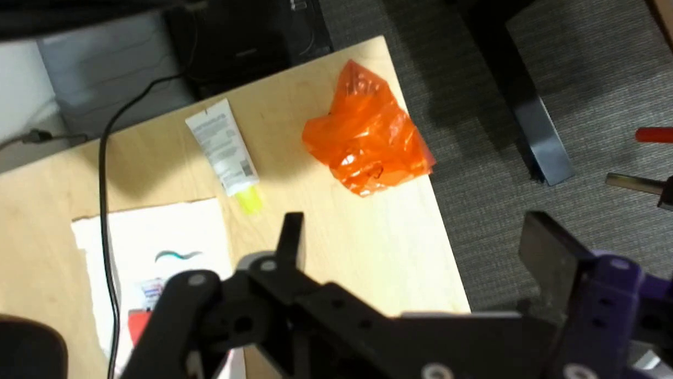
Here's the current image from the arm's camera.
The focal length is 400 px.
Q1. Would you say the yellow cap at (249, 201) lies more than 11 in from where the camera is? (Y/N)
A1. Y

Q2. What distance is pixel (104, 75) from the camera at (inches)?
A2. 40.2 in

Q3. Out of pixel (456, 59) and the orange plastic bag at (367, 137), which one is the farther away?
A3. pixel (456, 59)

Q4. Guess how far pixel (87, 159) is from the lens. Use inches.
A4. 18.3 in

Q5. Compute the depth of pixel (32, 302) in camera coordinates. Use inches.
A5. 19.8 in

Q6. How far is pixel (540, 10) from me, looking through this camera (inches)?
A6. 43.9 in

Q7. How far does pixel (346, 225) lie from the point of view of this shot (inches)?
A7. 18.0 in

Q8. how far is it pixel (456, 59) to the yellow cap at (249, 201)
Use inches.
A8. 36.3 in

